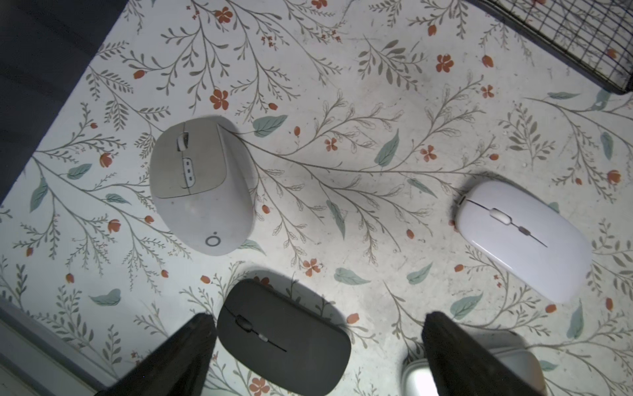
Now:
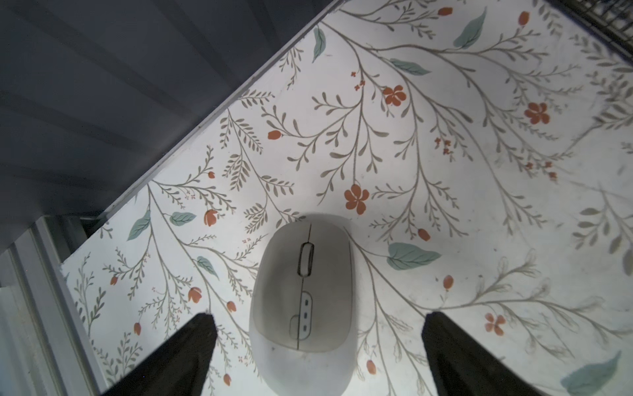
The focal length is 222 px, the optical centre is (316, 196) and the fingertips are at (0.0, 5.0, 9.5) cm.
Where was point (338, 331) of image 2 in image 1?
[217, 173]
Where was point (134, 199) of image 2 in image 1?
[22, 175]
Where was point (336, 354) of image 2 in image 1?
[222, 189]
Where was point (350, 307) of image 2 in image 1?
[223, 158]
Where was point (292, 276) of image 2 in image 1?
[174, 153]
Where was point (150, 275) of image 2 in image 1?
[65, 230]
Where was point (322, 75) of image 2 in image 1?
[164, 15]
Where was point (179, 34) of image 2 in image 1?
out of view
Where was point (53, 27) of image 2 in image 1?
out of view
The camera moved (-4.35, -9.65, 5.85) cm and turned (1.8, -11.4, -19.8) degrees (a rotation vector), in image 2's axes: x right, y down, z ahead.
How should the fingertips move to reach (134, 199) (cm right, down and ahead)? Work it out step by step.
Same point in image 1: (22, 175)
Lens distortion: small
Corrected for the turn = (22, 175) rotated by (-1.8, 11.4, 19.8) degrees = (137, 113)
Disparity in y = 113 - 199 = -86 px
Pixels from centre = 113 - 196 = -83 px
Depth = (focal length * move down - pixels from centre * move ahead) / disparity = (222 * (-9.65) - (-83) * 5.85) / (-86) = (-2142.3 - (-485.55)) / (-86) = -1656.75 / (-86) = 19.3 cm
Right of the camera = (x - centre x) * depth / focal length = (134 - 316) * 19.3 / 222 = -15.8 cm
Down from the camera = (y - centre y) * depth / focal length = (199 - 196) * 19.3 / 222 = 0.3 cm
From the fingertips = (right, down, depth) - fingertips = (-15.8, 0.3, 19.3) - (0.0, 5.0, 9.5) = (-15.8, -4.7, 9.8) cm
If I closed now, would that point be between the fingertips? no
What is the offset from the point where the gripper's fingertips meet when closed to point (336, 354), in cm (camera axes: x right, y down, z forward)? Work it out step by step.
Same point in image 1: (222, 189)
Lens distortion: small
Corrected for the turn = (222, 189) rotated by (-1.8, 11.4, 19.8) degrees = (276, 174)
Disparity in y = 174 - 354 = -180 px
Pixels from centre = 174 - 196 = -22 px
Depth = (focal length * move down - pixels from centre * move ahead) / disparity = (222 * (-9.65) - (-22) * 5.85) / (-180) = (-2142.3 - (-128.7)) / (-180) = -2013.6 / (-180) = 11.2 cm
Right of the camera: about 1.0 cm
Down from the camera: about 7.5 cm
From the fingertips = (right, down, depth) - fingertips = (1.0, 7.5, 11.2) - (0.0, 5.0, 9.5) = (1.0, 2.5, 1.7) cm
If I closed now, would that point be between the fingertips? no
